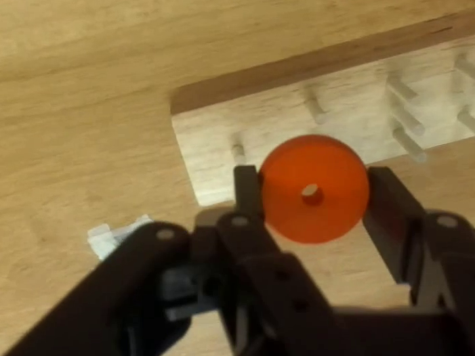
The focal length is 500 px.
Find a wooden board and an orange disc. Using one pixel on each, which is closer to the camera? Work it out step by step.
Wooden board: at (257, 119), depth ≈ 24.3 cm
Orange disc: at (314, 171), depth ≈ 15.7 cm
Comparison: 15.7 < 24.3
Answer: orange disc
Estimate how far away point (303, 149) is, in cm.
15.8
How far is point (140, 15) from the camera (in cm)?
22.7
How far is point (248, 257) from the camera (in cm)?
10.5
